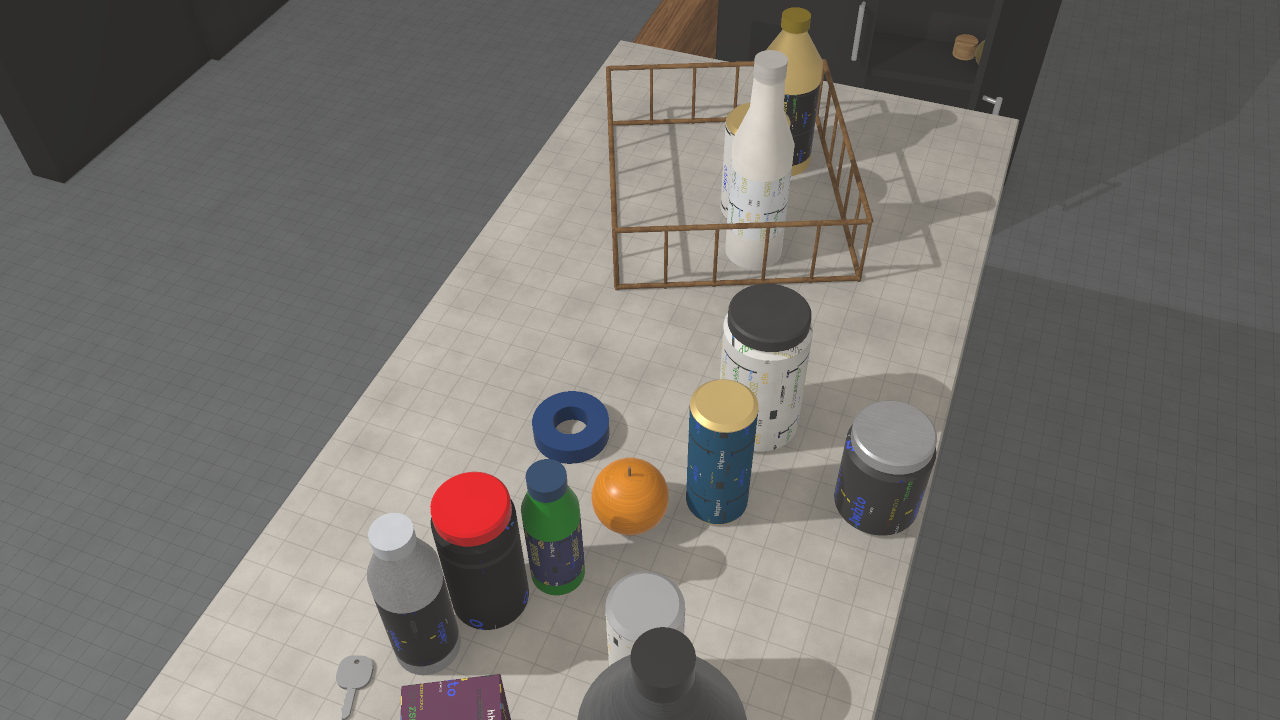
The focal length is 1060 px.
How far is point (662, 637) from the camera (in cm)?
49.3
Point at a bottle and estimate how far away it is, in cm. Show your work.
Position in the image: (552, 529)
Endpoints: (524, 529), (580, 524)
Size in pixels = sqrt((580 - 524)^2 + (529 - 524)^2) = 56 px
True size: about 4.2 cm
Distance from the camera = focal length * true size / size in pixels = 1060 * 4.2 / 56 = 79.5 cm
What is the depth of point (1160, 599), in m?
1.713
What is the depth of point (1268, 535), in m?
1.792
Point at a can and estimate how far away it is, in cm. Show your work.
Position in the image: (720, 450)
Endpoints: (688, 449), (752, 454)
Size in pixels = sqrt((752 - 688)^2 + (454 - 449)^2) = 64 px
True size: about 5.0 cm
Distance from the camera = focal length * true size / size in pixels = 1060 * 5.0 / 64 = 82.8 cm
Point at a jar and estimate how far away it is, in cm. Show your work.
Position in the image: (885, 467)
Endpoints: (863, 531), (905, 403)
Size in pixels = sqrt((905 - 863)^2 + (531 - 403)^2) = 135 px
True size: about 11.4 cm
Distance from the camera = focal length * true size / size in pixels = 1060 * 11.4 / 135 = 89.5 cm
